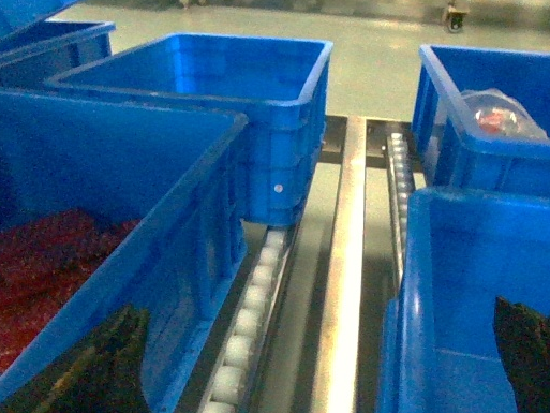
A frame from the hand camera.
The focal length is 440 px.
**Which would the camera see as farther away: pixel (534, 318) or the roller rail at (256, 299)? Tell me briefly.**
Looks like the roller rail at (256, 299).

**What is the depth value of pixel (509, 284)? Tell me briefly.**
The depth is 33.2 cm.

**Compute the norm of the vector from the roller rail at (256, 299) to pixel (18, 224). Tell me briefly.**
Straight line: 32.3 cm.

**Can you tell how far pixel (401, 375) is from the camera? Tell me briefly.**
I'd say 18.1 cm.

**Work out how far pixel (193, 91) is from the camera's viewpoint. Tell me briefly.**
The depth is 91.2 cm.

